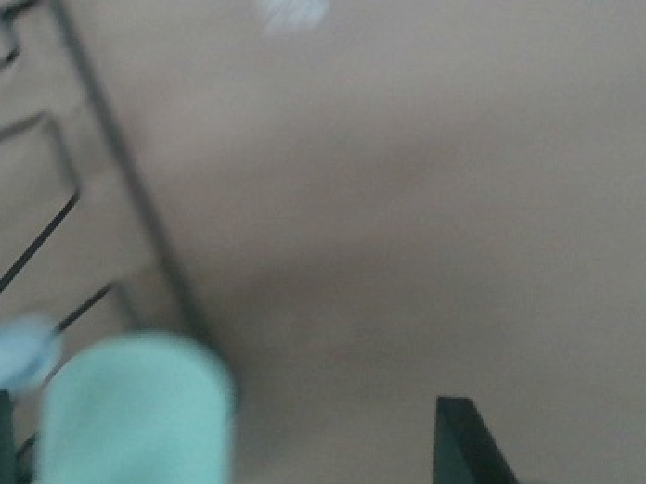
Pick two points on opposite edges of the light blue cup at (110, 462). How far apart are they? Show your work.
True size ~ 7.0 cm
Edge pixels: (38, 460), (229, 466)
Apparent size = sqrt((229 - 38)**2 + (466 - 460)**2) = 191 px
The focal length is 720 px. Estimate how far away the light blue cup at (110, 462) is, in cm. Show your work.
Distance = focal length * true size / apparent size = 720 * 7.0 / 191 = 26.4 cm
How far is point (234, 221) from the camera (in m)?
0.351
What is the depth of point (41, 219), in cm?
35.7
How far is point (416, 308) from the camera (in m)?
0.352
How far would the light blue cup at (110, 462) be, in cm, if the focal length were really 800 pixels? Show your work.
Distance = focal length * true size / apparent size = 800 * 7.0 / 191 = 29.3 cm
